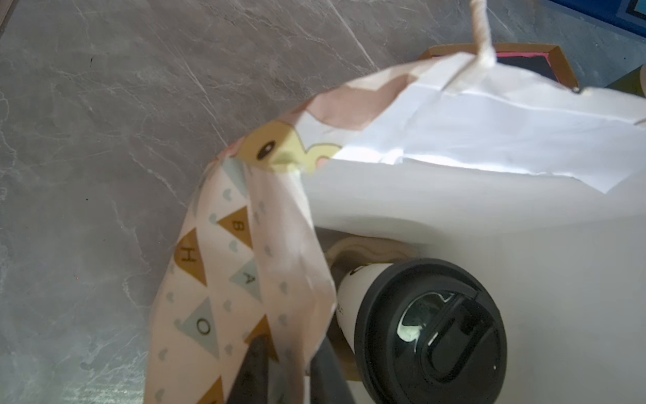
I'd like to know the distance between pixel (15, 15) and pixel (66, 203). Use inches.
=> About 7.1 inches, straight-line.
Calculate the distance from pixel (38, 50) to pixel (120, 367). Use inches.
=> Roughly 10.6 inches.
Pixel (66, 203) further away than pixel (323, 24)?
=> Nope.
how far away is pixel (38, 50) from the camera in this shot
Use inches.
=> It's roughly 11.1 inches from the lens.
Pixel (106, 203) is how far from the camera in inches?
=> 11.1 inches, roughly.
Depth estimate for pixel (15, 15), please. Use inches.
=> Depth: 11.0 inches.
Pixel (52, 330) is how far from the camera in inches?
=> Somewhere near 10.0 inches.
Pixel (52, 330) from pixel (323, 24), distance in inches?
=> Somewhere around 15.2 inches.
